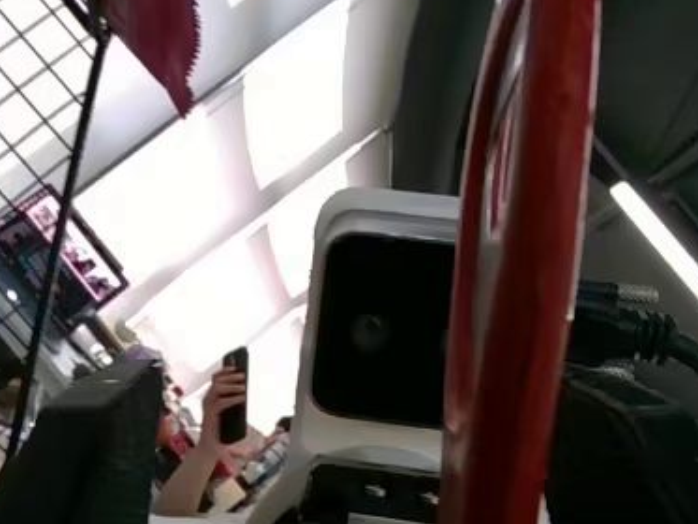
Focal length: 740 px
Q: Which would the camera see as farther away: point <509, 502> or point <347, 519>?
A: point <347, 519>
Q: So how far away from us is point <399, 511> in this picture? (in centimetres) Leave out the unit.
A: 14.5
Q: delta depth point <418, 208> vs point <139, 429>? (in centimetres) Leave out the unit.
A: 6.9
